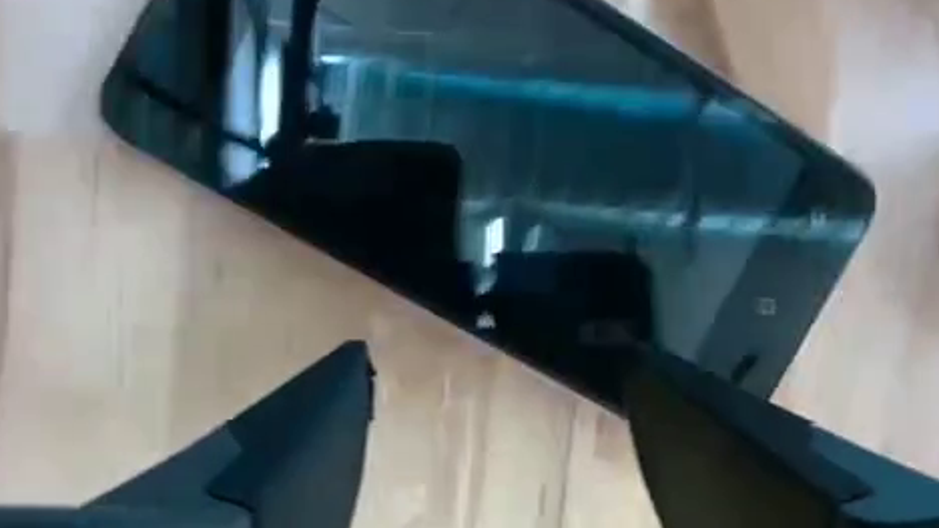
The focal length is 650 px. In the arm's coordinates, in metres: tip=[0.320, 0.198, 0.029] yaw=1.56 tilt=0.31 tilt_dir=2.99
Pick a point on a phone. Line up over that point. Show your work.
Phone: pixel (374, 75)
Where the gripper would land: (495, 343)
Offset right in the picture ≈ -0.026 m
Offset up in the picture ≈ 0.057 m
Picture right, in the arm's axes = (cos(yaw), sin(yaw)) = (cos(1.56), sin(1.56)) = (0.011, 1.000)
Picture up, in the arm's axes = (-sin(yaw), cos(yaw)) = (-1.000, 0.011)
Move = offset right × picture right + offset up × picture up = -0.026 × (0.011, 1.000) + 0.057 × (-1.000, 0.011) = (-0.057, -0.025) m
New position = tip + move = (0.320, 0.198) + (-0.057, -0.025) = (0.263, 0.173) m
Distance to move = √((-0.057)² + (-0.025)²) = 0.062 m
Lined up before moving (within 0.02 m)? 0.062 ≥ 0.02, so no
